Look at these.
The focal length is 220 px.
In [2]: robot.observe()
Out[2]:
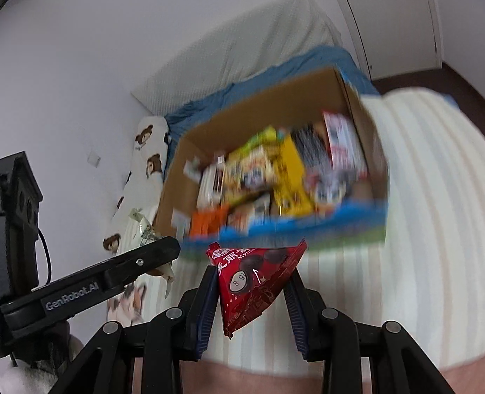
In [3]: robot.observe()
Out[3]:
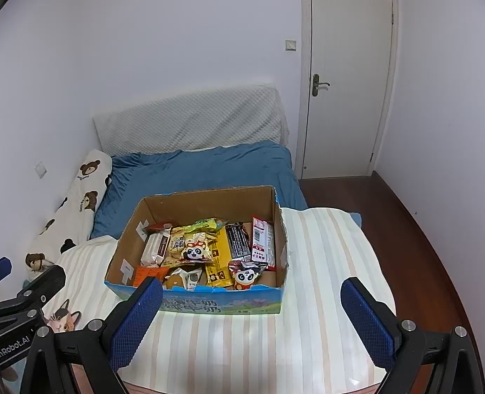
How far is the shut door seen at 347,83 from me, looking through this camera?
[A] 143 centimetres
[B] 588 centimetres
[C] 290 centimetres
A
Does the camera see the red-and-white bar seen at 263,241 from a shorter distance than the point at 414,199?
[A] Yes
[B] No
A
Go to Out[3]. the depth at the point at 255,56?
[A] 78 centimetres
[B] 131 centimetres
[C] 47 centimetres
B
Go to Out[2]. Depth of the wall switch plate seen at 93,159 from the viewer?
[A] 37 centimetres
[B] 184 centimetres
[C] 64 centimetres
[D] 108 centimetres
D
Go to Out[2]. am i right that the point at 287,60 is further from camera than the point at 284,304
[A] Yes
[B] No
A
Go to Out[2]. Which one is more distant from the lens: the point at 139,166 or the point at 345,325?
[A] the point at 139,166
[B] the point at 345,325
A
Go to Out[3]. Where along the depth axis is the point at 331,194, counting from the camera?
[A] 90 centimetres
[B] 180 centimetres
B
